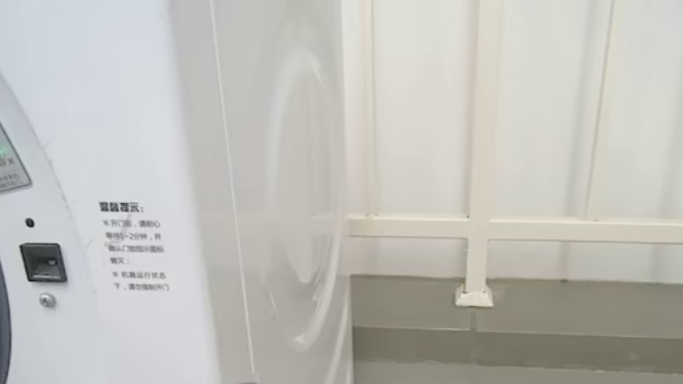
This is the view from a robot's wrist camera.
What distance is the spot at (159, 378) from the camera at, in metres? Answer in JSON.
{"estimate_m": 0.343}
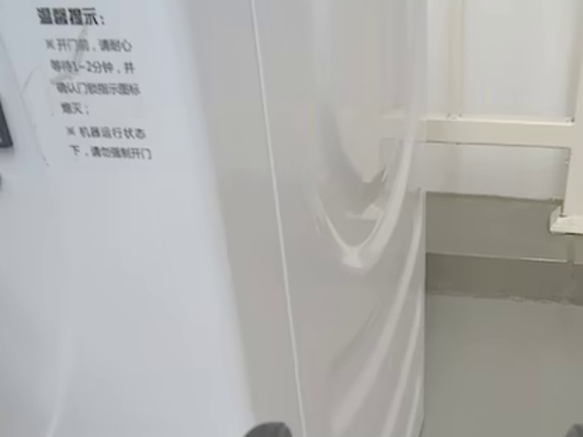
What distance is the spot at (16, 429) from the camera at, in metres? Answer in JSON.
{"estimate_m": 0.353}
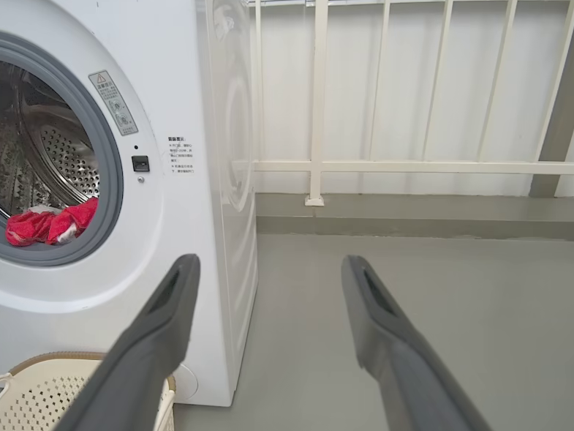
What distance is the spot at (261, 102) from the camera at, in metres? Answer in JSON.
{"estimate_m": 1.439}
